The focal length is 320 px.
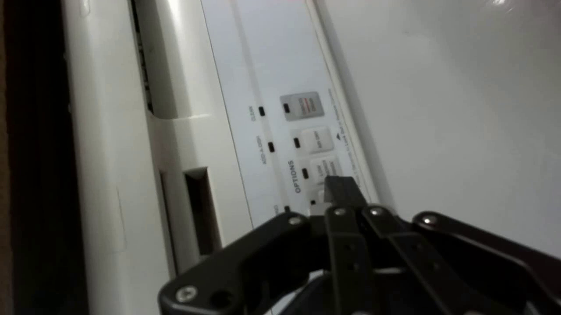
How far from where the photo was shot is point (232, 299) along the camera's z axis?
86 millimetres

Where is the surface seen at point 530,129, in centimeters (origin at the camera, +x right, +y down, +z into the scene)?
(22.8, -2.7, 29.6)

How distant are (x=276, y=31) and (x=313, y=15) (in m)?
0.03

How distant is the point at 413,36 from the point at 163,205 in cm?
24.0

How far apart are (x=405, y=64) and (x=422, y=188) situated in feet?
0.34

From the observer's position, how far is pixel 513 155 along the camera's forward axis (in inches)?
10.66

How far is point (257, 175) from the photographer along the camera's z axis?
170 mm

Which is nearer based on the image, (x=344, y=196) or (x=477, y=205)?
(x=344, y=196)

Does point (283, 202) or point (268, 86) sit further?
point (268, 86)

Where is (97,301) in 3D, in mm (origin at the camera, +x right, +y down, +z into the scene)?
(-71, 55, 123)

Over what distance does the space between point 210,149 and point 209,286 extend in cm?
9.2

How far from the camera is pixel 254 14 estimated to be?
0.668ft

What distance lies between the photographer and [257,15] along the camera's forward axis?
204 millimetres

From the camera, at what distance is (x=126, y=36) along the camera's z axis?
15.8 cm

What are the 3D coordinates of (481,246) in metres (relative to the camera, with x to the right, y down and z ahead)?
(0.064, 0.028, 0.104)

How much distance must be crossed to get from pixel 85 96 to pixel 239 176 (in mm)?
79

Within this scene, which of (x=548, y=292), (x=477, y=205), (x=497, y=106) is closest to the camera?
(x=548, y=292)

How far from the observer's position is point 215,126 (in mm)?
174

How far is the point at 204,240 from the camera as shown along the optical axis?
0.16 meters

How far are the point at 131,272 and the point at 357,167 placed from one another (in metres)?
0.13

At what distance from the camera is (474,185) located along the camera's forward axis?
23.7cm

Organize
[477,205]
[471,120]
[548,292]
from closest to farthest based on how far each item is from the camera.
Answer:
[548,292] < [477,205] < [471,120]

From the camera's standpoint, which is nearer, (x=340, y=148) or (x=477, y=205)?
(x=340, y=148)
